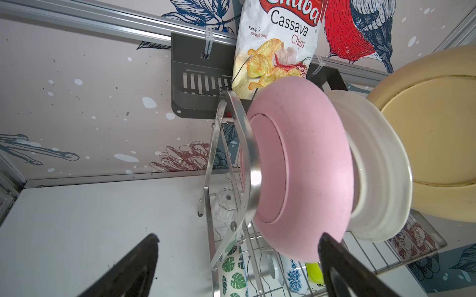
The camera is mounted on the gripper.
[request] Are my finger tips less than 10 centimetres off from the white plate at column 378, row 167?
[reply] no
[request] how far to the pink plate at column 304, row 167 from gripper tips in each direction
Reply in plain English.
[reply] Your fingertips get to the pink plate at column 304, row 167 if you move the hand 5.5 centimetres right, 1.2 centimetres up and 5.1 centimetres forward.
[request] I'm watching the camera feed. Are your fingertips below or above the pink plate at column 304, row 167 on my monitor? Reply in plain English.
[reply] The fingertips appear below the pink plate at column 304, row 167 in the picture.
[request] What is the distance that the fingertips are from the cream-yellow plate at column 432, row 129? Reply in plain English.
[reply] Right now, the cream-yellow plate at column 432, row 129 is 27.1 centimetres from the gripper tips.
